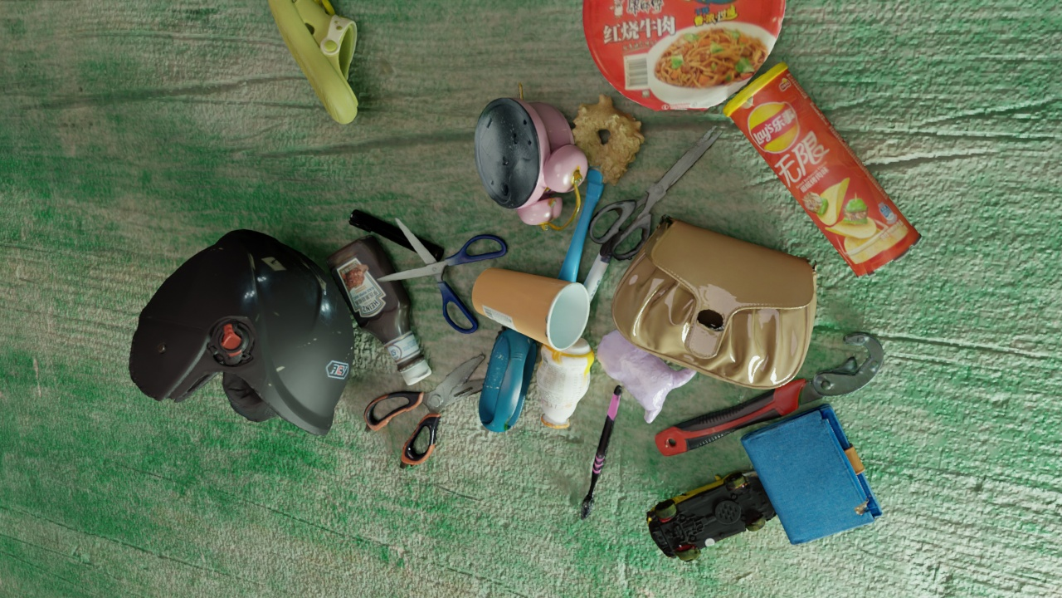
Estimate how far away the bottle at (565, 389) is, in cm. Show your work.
Edge pixels: (582, 338), (565, 428)
Physical size across the line of sight ≈ 10.9 cm
Size in the image = √((582 − 565)² + (428 − 338)²) = 92 px
Focal length ≈ 760 px
Distance from the camera = focal length × physical size ÷ size in the image = 760 × 10.9 ÷ 92 = 90.0 cm
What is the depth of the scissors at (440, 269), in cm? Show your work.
Edge pixels: (395, 218), (498, 257)
Physical size across the line of sight ≈ 13.5 cm
Size in the image = √((498 − 395)² + (257 − 218)²) = 110 px
Distance from the camera = focal length × physical size ÷ size in the image = 760 × 13.5 ÷ 110 = 93.3 cm
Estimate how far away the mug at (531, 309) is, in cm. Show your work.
Edge pixels: (471, 297), (588, 320)
Physical size across the line of sight ≈ 13.6 cm
Size in the image = √((588 − 471)² + (320 − 297)²) = 119 px
Distance from the camera = focal length × physical size ÷ size in the image = 760 × 13.6 ÷ 119 = 86.9 cm
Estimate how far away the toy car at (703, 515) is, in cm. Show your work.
Edge pixels: (654, 541), (764, 489)
Physical size across the line of sight ≈ 14.2 cm
Size in the image = √((764 − 654)² + (541 − 489)²) = 122 px
Distance from the camera = focal length × physical size ÷ size in the image = 760 × 14.2 ÷ 122 = 88.5 cm
